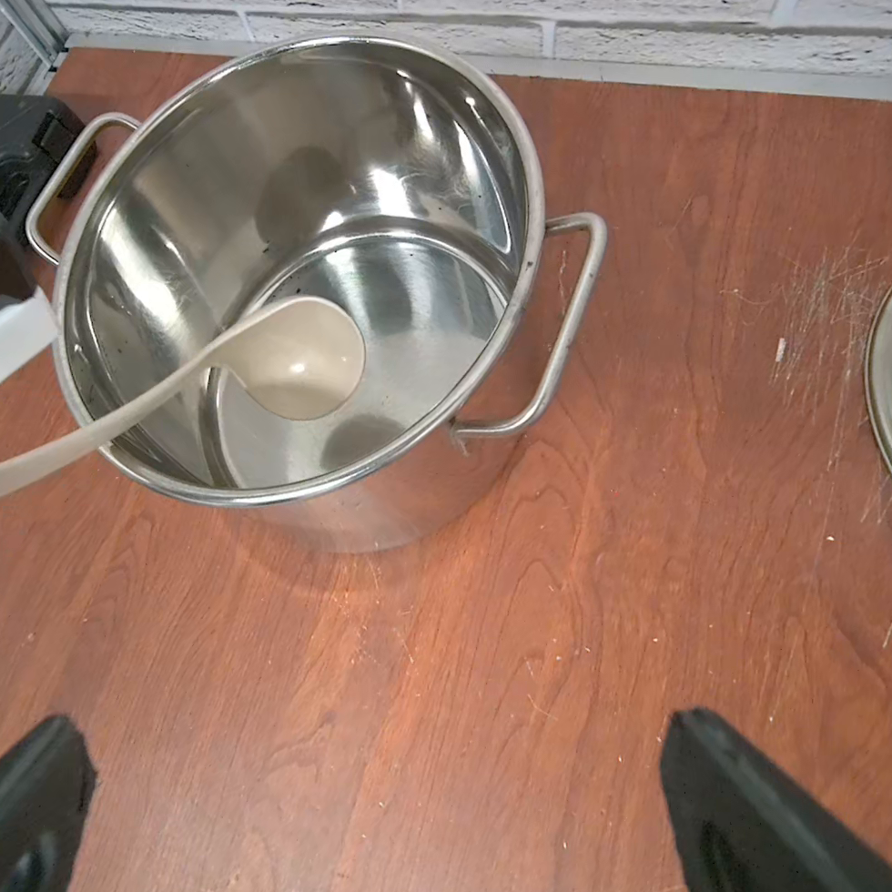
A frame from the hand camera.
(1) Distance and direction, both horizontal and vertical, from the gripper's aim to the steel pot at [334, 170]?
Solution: left by 3.7 cm; up by 3.1 cm
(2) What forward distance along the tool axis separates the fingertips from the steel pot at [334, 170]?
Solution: 39.7 cm
